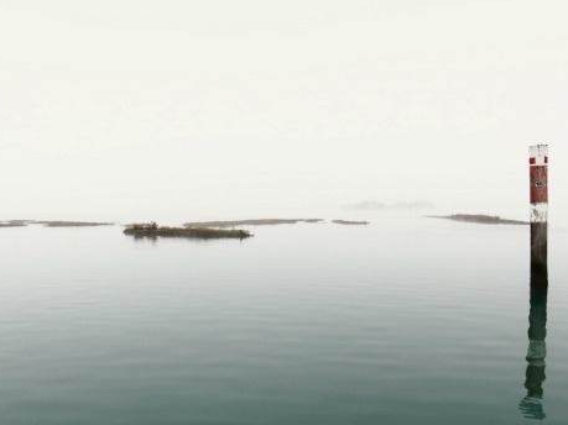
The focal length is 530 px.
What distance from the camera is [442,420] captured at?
9.61 metres

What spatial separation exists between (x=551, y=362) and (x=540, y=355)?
743 mm

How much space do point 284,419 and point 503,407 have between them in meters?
4.40

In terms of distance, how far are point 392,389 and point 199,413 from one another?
4200mm

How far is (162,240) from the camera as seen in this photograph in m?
71.3

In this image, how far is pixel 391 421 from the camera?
9.62m

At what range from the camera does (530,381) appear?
11.9 meters

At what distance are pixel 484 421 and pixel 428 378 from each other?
265 cm

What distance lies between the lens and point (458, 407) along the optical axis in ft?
33.7

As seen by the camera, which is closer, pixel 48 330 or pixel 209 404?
pixel 209 404

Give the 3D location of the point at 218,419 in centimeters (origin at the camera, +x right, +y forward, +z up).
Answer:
(-123, 994, -393)

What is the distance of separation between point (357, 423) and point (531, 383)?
15.7ft

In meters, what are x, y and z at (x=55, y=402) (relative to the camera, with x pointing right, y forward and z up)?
(-4.79, 11.23, -4.00)

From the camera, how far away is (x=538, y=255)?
20.5 meters

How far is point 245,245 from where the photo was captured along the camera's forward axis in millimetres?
60962

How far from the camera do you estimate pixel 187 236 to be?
7763 centimetres

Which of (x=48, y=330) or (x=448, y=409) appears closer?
(x=448, y=409)

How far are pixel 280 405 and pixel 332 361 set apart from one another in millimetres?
3457

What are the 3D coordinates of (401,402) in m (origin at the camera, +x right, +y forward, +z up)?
(2.42, 10.64, -3.92)

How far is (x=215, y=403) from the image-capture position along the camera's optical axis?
425 inches
